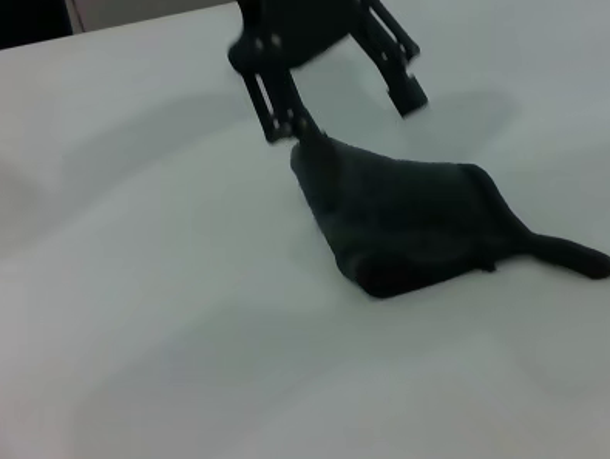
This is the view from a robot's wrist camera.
* **the point at (x=37, y=248) distance from viewpoint (meters):** 0.52
* **proximity winner the point at (x=604, y=164) vs the point at (x=48, y=144):** point at (x=604, y=164)
* **distant one of the point at (x=257, y=190), the point at (x=494, y=249):** point at (x=257, y=190)
* **estimated depth of the point at (x=271, y=428) (meters):** 0.39
* **distance from the point at (x=494, y=249) to the point at (x=257, y=190) (meters):** 0.15
* **distance from camera to the point at (x=510, y=325) (meters):** 0.42
